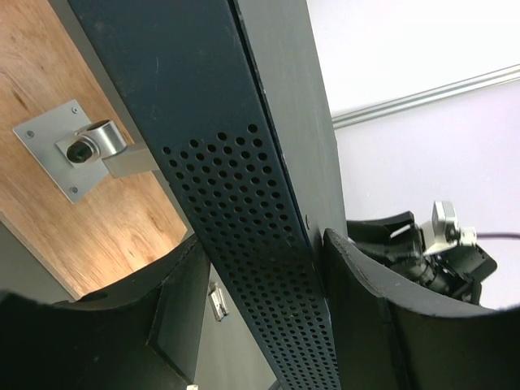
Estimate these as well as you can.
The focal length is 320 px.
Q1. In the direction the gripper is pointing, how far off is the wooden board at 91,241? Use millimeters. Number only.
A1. 121

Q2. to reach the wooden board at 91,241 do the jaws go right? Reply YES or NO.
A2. NO

